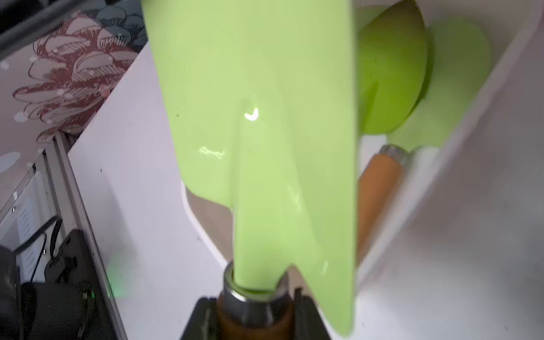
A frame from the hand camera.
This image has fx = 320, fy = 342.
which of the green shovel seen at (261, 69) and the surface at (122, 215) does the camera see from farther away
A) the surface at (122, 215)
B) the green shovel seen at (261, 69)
A
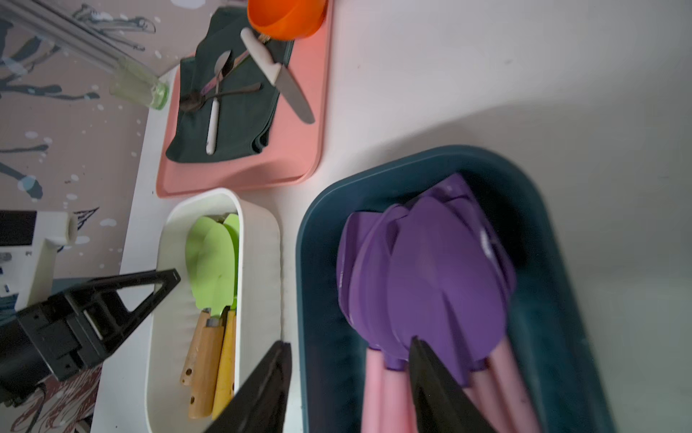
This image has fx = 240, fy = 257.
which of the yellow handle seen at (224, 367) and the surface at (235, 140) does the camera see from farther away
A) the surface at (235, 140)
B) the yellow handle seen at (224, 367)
A
